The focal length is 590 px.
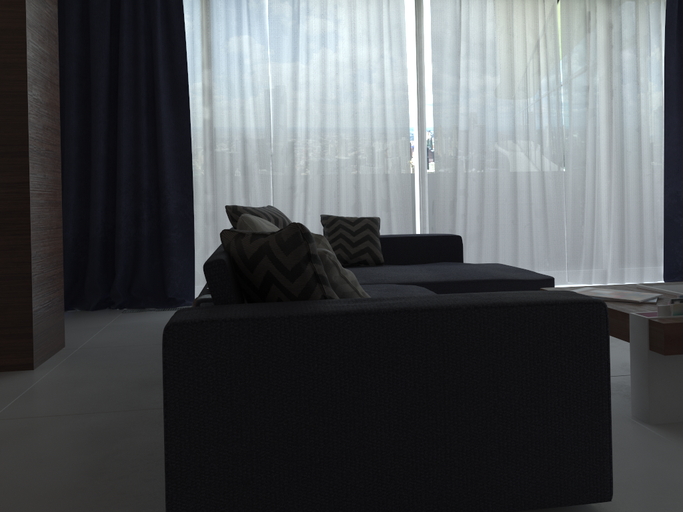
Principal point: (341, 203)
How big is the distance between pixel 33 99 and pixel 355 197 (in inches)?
97.2

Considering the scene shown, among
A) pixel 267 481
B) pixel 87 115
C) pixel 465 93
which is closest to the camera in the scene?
pixel 267 481

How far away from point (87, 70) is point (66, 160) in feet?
2.27

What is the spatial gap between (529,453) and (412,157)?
365cm

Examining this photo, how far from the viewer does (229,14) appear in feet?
14.9

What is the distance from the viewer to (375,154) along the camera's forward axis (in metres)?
4.70

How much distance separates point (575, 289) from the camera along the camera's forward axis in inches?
96.7

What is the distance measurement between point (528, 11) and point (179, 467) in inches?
182

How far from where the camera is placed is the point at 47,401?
2271mm

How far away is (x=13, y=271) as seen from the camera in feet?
8.88

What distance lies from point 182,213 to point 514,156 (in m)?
2.66

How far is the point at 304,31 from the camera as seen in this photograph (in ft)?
15.2

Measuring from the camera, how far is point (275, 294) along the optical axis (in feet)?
4.94

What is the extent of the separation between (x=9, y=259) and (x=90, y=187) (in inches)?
66.5

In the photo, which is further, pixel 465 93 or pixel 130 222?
pixel 465 93

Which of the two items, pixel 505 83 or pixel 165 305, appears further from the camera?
pixel 505 83

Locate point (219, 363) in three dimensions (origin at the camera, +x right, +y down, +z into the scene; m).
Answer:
(-0.26, 0.33, 1.23)

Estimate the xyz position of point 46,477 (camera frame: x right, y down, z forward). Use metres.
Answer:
(-0.81, 0.75, 1.62)

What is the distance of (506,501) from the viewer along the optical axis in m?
1.32

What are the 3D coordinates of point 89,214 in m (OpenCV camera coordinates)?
(-1.86, 0.08, 4.33)

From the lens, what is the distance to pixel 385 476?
1.28 meters

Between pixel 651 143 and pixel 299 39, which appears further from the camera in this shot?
pixel 651 143

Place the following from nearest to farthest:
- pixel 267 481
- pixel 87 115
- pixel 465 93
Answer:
pixel 267 481 < pixel 87 115 < pixel 465 93
